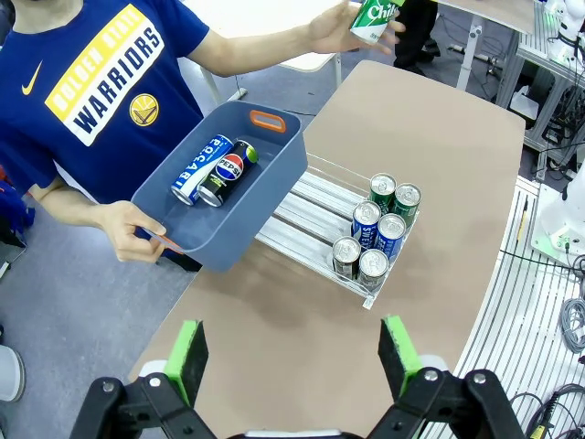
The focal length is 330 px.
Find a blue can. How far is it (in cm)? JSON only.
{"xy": [220, 145], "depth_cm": 59.1}
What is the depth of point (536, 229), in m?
0.786
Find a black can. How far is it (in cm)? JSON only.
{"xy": [234, 165], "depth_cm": 57.1}
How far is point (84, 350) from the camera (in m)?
1.568
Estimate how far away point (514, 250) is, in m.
0.774
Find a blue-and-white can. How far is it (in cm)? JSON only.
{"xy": [390, 226], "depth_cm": 57.6}
